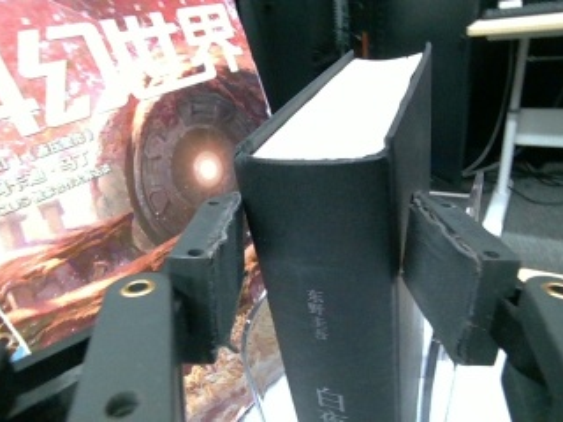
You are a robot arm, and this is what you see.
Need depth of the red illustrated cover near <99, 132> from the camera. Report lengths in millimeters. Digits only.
189
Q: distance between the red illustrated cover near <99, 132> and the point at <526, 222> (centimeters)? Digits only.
168.4
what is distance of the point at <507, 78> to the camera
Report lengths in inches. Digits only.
59.3
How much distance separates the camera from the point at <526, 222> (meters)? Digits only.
1.486
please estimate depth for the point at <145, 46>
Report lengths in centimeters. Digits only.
20.5
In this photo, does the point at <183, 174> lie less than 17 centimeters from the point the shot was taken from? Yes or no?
No.
